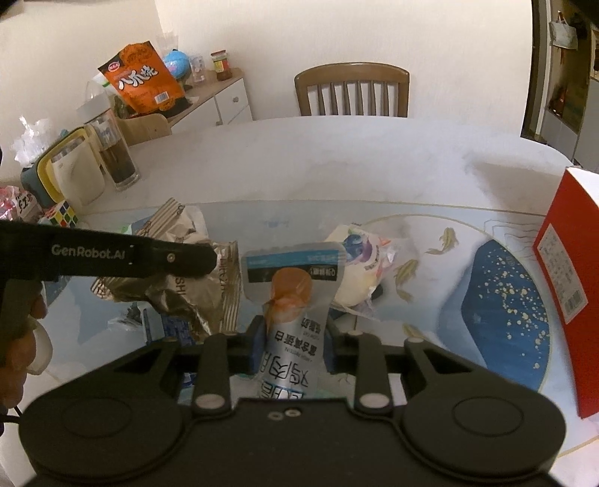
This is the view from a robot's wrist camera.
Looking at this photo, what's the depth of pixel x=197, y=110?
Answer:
75.3 centimeters.
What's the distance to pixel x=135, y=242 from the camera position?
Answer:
10.4 centimeters.
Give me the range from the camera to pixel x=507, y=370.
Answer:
16.2 centimeters.
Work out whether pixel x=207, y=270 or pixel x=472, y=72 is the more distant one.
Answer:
Pixel x=472, y=72.
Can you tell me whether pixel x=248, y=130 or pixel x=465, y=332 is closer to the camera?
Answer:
Pixel x=465, y=332.
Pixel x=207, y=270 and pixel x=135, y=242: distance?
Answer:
5.1 centimeters.
